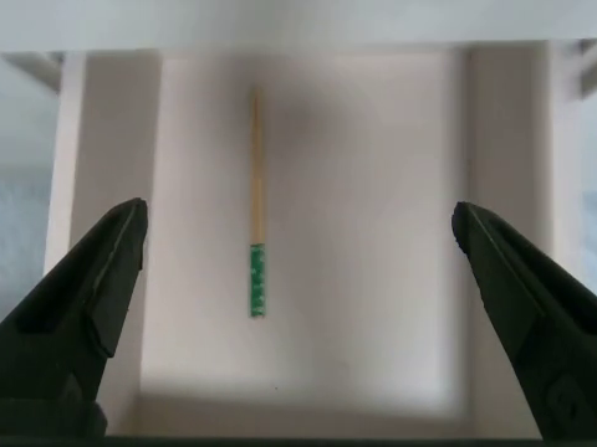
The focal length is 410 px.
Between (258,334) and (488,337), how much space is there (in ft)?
0.705

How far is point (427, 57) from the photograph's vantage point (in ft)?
1.495

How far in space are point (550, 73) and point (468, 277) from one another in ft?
0.624

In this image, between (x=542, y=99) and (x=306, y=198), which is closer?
(x=542, y=99)

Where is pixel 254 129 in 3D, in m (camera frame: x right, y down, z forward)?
(-0.049, -0.102, 0.440)

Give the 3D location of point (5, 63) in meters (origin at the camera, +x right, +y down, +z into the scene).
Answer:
(-0.240, -0.131, 0.316)

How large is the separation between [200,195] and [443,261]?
25.7 cm

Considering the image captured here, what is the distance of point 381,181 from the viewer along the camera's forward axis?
0.432 meters

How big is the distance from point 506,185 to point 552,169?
0.209 feet

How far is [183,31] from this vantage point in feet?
0.895

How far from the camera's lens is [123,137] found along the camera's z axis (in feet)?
1.148

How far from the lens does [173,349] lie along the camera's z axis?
16.15 inches

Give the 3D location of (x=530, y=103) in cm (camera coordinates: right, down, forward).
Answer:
(18.0, -9.4, 32.7)

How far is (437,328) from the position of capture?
1.326 ft

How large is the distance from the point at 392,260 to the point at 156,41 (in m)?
0.289

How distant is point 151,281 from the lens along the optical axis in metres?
0.418

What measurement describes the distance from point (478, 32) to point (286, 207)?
0.754ft

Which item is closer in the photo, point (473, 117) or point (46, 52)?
point (46, 52)

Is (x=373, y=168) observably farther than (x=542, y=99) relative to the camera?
Yes

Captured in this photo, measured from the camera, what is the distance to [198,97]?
0.439 meters

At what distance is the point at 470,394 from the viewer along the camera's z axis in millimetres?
393
